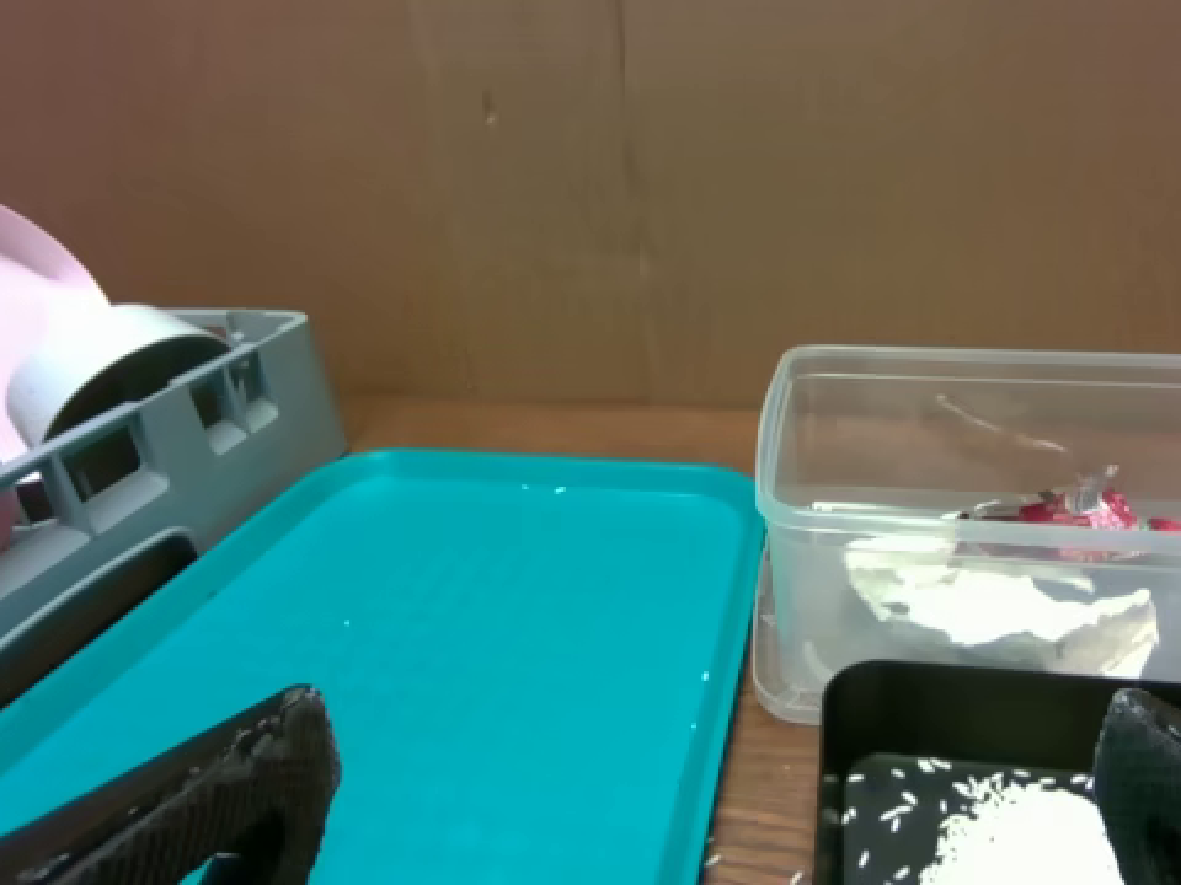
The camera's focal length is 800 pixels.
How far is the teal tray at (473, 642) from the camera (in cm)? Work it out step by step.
Actual span ≈ 30.6 cm
Opposite edges: (75, 658), (739, 679)
Apparent span = √((739 - 75)² + (679 - 658)²) = 664 px
Distance = focal length · actual span / apparent span = 800 · 30.6 / 664 = 36.9 cm
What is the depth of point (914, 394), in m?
0.448
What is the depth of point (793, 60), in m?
0.519
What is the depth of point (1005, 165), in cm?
52.7
